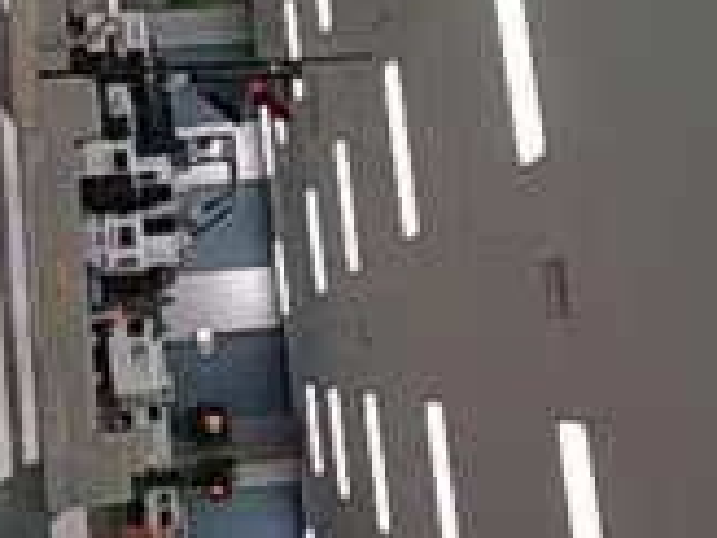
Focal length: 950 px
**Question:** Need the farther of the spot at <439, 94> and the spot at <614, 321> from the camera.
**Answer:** the spot at <439, 94>

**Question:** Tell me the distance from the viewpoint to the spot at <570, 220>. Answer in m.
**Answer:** 4.13 m

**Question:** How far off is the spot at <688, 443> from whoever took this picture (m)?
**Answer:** 3.38 m

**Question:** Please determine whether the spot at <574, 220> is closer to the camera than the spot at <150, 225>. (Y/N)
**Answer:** Y

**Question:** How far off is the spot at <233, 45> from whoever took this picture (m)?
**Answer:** 13.92 m

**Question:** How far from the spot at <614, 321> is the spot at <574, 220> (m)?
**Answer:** 0.49 m

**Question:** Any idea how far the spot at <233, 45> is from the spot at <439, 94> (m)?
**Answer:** 8.71 m

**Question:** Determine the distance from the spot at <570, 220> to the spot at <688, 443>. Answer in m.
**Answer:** 1.11 m

